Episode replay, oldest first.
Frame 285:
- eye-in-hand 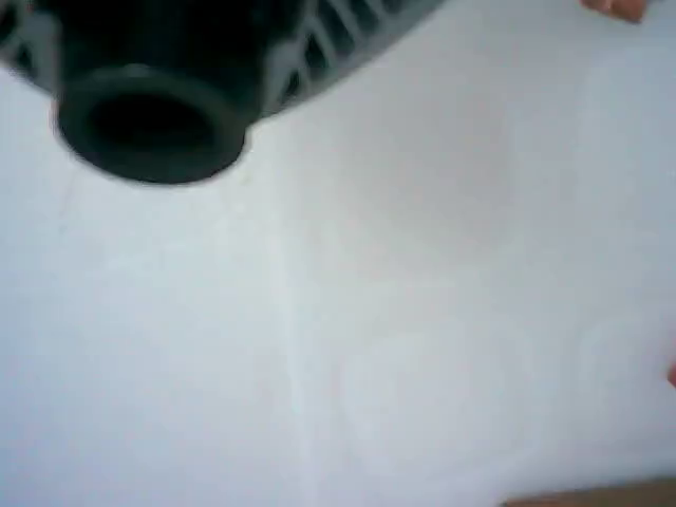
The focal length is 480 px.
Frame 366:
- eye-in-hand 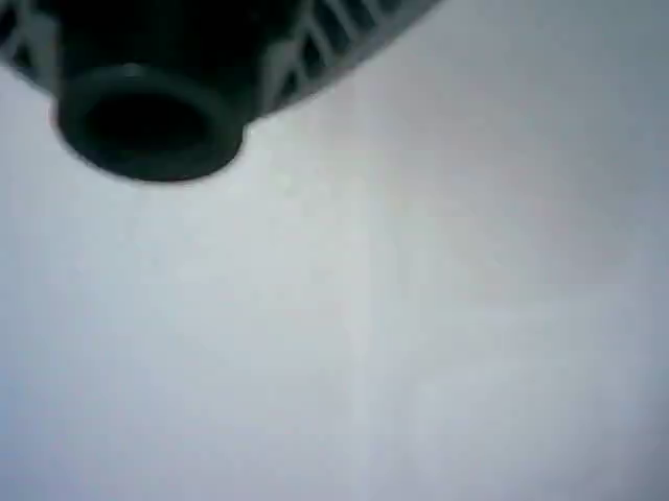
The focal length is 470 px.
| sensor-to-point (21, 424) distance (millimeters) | 201 |
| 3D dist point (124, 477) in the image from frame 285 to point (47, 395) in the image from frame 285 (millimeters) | 63 |
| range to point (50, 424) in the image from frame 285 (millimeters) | 245 |
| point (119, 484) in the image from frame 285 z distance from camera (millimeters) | 230 |
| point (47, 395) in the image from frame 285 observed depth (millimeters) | 251 |
